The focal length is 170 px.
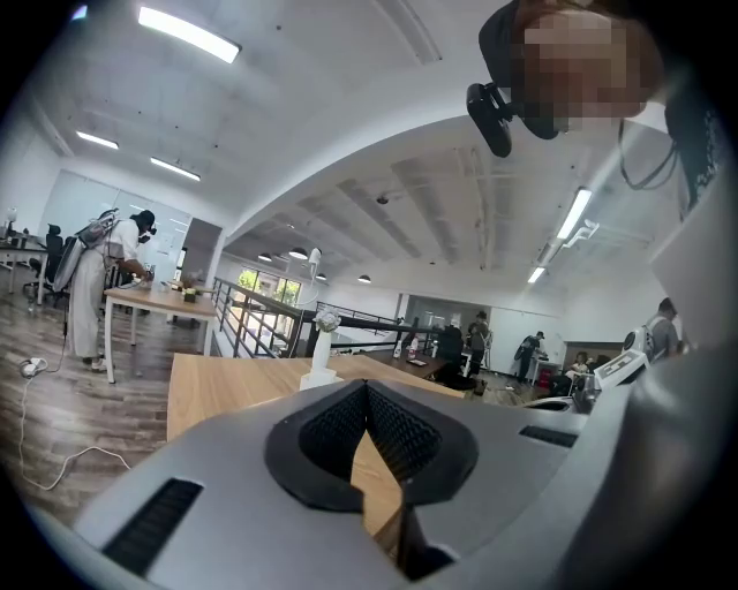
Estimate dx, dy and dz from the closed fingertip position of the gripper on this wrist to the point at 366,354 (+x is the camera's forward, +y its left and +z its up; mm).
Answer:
(1420, 4, -484)

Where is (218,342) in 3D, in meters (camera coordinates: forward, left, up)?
(2.062, 2.158, -0.701)

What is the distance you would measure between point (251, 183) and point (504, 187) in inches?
217.64

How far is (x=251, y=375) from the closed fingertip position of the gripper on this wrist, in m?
0.697

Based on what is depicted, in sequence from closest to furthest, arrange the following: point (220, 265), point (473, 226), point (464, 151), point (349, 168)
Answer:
point (349, 168) → point (464, 151) → point (473, 226) → point (220, 265)

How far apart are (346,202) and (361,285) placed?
125.85 inches

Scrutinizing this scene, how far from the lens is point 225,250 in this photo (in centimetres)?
490.7

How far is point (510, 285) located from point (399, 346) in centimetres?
544.3

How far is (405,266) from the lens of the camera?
19.918ft

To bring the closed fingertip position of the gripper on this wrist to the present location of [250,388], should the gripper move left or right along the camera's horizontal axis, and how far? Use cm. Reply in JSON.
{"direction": "left", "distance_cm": 39.3}

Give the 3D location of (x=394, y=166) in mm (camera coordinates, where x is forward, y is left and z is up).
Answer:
(2533, -496, 2186)

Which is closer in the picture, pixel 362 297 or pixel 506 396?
pixel 506 396

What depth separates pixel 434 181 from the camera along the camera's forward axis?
2606 millimetres

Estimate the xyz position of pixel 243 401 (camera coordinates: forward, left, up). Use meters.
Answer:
(0.406, 0.361, -0.316)

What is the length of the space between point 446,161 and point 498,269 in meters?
4.360

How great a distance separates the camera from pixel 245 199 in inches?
151.85

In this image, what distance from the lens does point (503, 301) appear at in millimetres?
4667

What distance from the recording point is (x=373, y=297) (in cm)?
618.3

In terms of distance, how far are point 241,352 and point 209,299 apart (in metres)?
0.802

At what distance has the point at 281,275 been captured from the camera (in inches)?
217.23

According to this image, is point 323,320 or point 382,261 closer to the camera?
point 323,320

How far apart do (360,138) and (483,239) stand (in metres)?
3.771

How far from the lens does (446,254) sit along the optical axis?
5.094 metres

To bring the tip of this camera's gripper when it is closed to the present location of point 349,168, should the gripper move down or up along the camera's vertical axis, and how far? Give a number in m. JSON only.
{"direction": "up", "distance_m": 1.052}

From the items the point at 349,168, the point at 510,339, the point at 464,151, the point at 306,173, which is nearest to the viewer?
the point at 349,168

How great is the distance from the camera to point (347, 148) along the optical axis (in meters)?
1.126

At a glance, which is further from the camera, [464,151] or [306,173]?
[464,151]
